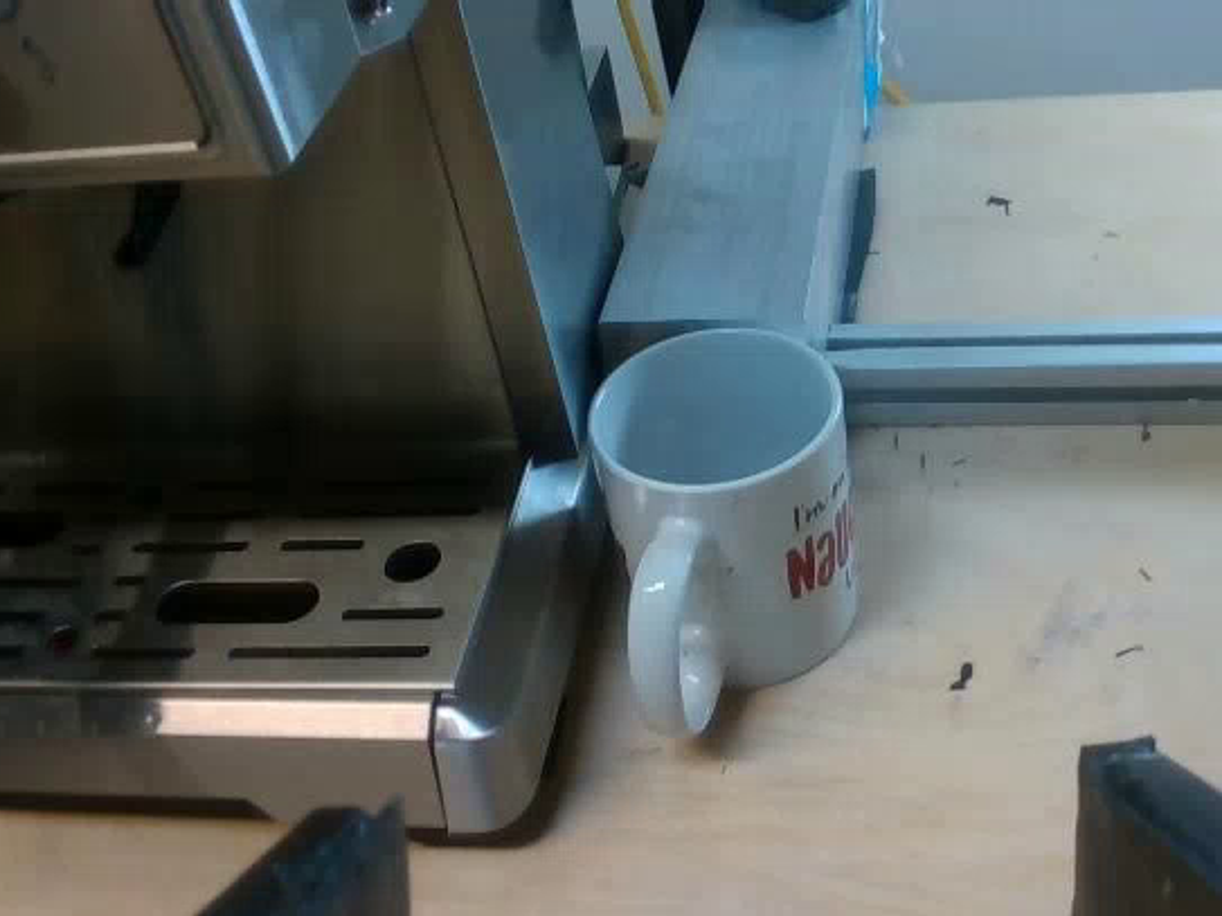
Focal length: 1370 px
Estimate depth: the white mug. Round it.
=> About 42 centimeters from the camera.
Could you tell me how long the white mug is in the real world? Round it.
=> Maybe 12 centimeters.
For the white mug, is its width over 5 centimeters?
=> yep
